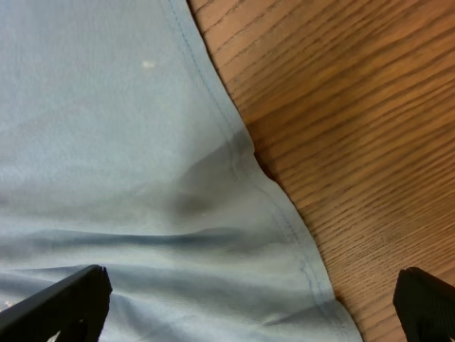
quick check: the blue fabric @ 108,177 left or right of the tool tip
left

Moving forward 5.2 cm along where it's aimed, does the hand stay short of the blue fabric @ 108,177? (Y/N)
Y

